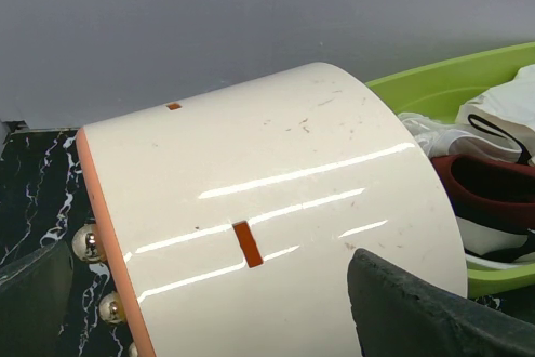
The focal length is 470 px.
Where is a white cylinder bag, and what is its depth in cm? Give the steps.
Pixel: (261, 175)
Endpoints: (122, 306), (446, 194)
Size in pixels = √((446 - 122)² + (306 - 194)²) = 343 px
True size ≈ 16.7 cm
Distance from the camera = focal length · true size / size in pixels = 470 · 16.7 / 343 = 22.9 cm
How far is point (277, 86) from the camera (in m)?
0.28
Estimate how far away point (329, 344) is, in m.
0.23
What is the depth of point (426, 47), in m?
0.58
